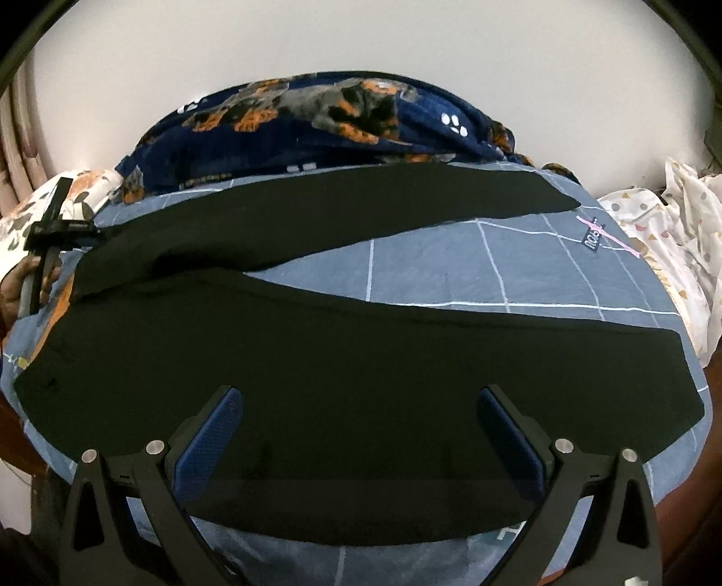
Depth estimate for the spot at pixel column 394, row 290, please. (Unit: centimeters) 23 centimetres
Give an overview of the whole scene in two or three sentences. A large piece of dark fabric, which looks like a pair of trousers, lies across a bed covered in a blue sheet with white lines. Behind it is a bunched navy blanket with orange and grey patterns and white paw prints, against a plain pale wall. Two black gripper fingers with blue pads reach in from the bottom, while a hand at the left edge holds another black device near the fabric.
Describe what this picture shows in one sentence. A dark garment is spread out on a bed with a blue, white-lined sheet, seen through a wide-angle camera with black gripper jaws in the foreground.
